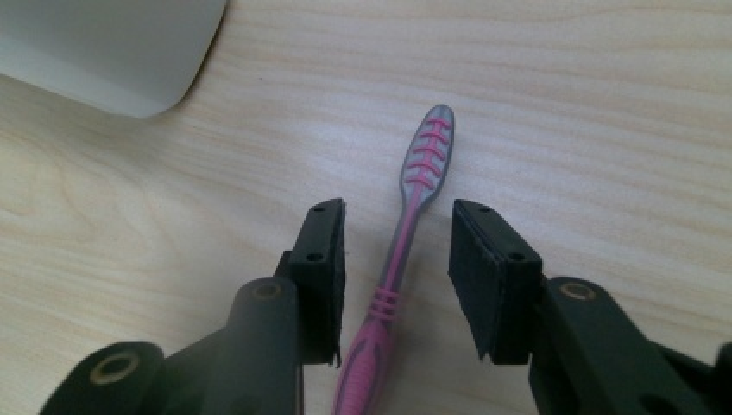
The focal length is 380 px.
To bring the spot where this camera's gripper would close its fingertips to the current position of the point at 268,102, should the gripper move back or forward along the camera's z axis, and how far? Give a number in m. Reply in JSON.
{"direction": "forward", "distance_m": 0.025}

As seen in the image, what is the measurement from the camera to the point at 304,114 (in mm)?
135

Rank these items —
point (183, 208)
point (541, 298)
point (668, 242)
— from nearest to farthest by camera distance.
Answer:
point (541, 298) → point (668, 242) → point (183, 208)

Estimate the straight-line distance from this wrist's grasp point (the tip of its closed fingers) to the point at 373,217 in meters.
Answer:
0.018

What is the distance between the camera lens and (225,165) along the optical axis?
0.138 m

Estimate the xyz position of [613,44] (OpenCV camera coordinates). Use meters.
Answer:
(0.081, -0.053, 0.122)

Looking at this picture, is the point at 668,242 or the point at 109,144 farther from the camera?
the point at 109,144

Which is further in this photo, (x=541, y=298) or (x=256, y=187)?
(x=256, y=187)

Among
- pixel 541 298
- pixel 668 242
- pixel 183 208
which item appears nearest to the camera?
pixel 541 298

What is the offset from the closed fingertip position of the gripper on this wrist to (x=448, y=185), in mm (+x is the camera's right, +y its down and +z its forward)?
(19, -14, 14)

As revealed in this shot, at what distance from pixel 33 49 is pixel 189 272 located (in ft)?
0.260

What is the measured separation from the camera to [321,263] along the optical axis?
2.79 inches

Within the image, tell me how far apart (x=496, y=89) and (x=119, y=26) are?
0.376 feet

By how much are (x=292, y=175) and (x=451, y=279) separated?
6.5 cm

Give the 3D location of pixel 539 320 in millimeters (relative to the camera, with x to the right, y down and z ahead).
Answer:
(33, 21, 70)

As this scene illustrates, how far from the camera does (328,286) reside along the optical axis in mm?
72

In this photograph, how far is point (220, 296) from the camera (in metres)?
0.135

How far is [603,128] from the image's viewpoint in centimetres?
12.0

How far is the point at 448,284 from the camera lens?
12.4cm

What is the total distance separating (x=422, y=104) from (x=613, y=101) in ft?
0.201

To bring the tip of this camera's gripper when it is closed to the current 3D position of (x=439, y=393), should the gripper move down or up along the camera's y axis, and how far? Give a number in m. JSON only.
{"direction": "down", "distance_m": 0.054}

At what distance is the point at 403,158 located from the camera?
0.129 meters

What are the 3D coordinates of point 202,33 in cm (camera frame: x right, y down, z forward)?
(-5.7, -6.1, 13.2)

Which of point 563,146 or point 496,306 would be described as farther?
point 563,146

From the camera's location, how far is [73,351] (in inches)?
5.57

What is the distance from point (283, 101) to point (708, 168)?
140mm

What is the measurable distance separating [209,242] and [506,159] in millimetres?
108
